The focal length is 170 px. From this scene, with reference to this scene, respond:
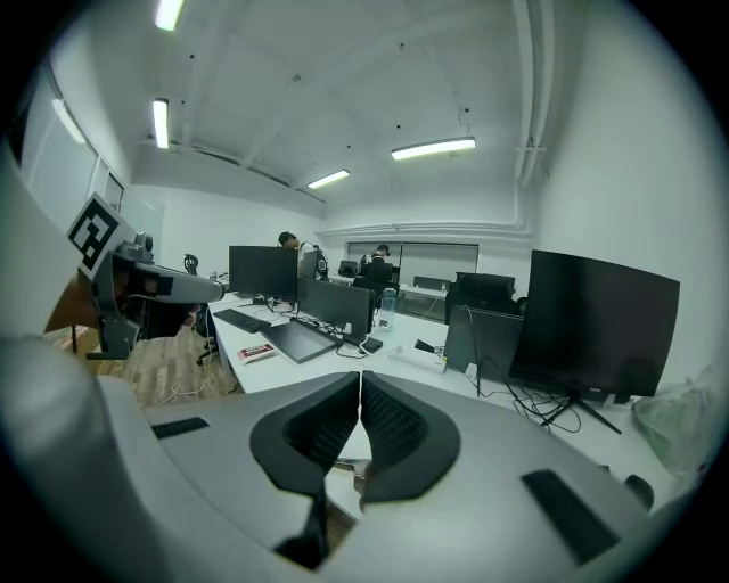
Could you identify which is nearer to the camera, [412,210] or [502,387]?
[502,387]

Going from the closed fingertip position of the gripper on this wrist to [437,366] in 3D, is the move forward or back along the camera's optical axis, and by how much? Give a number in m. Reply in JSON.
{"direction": "forward", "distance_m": 0.480}

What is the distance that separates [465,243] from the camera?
3.138 m

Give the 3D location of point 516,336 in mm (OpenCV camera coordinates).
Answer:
(489, 155, 448)

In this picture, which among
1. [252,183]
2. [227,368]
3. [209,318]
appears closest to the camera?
[227,368]

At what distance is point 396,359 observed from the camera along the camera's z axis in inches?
26.54

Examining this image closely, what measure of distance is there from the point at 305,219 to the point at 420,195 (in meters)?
3.280

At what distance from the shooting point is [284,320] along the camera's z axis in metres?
0.998

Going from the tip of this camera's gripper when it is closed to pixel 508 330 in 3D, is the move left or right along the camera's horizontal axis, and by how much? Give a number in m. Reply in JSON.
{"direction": "right", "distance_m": 0.473}

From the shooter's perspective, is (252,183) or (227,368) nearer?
(227,368)

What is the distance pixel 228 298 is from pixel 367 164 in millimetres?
3611

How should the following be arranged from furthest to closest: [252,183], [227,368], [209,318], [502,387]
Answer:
1. [252,183]
2. [209,318]
3. [227,368]
4. [502,387]

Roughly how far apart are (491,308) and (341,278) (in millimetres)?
3719

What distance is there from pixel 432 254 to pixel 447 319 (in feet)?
8.921

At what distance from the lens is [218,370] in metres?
1.251

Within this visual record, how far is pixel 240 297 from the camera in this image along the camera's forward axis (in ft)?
4.487

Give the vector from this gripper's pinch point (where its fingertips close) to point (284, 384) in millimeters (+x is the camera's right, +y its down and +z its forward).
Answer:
(-246, 237, 347)

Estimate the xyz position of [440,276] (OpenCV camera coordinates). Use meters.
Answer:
(1.577, -0.283, 3.543)

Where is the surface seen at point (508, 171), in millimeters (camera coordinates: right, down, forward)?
(2446, -2044, 2113)

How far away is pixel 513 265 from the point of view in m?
2.542

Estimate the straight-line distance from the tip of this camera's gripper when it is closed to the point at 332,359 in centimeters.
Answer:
59.3

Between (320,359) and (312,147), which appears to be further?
(312,147)

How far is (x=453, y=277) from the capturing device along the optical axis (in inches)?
132.42

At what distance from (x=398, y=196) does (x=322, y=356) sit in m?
3.821

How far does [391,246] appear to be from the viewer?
425.5 cm

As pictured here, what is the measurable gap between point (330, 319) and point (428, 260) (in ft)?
10.598

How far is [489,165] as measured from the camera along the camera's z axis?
231.3 cm
